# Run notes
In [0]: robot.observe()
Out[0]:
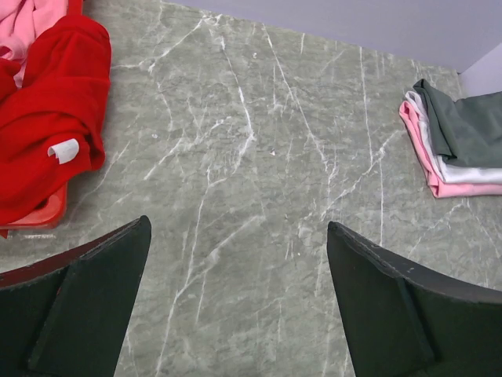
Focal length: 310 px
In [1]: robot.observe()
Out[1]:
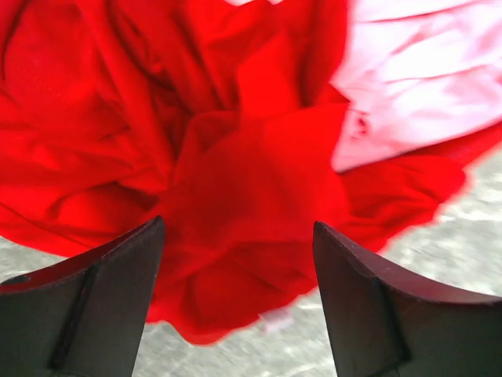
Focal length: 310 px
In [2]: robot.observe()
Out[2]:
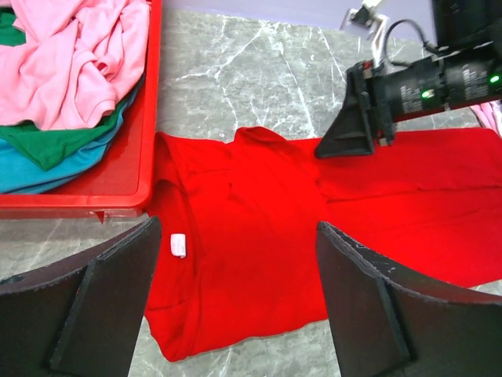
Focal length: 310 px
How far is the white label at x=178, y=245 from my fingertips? 22.7 centimetres
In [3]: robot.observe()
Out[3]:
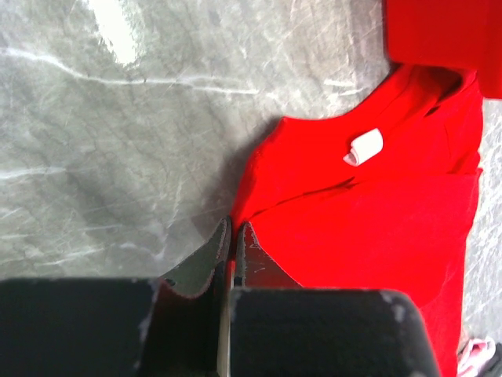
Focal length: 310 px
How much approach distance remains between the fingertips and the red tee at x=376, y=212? 5.9 centimetres
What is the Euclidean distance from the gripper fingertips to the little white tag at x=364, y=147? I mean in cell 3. 10.6 centimetres
